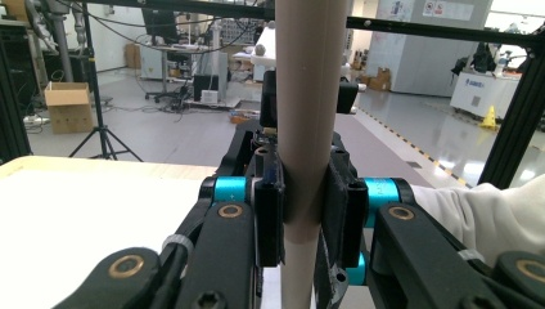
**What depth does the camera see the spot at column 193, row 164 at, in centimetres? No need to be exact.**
200 cm or so.

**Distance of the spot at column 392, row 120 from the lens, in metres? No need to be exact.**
Maybe 3.80 m.

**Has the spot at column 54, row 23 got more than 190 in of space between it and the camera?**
No

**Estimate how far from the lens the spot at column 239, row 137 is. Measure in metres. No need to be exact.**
Looks like 0.18 m.

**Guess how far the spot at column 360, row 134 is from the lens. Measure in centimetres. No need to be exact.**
310 cm.

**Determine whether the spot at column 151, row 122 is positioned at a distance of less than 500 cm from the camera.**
Yes

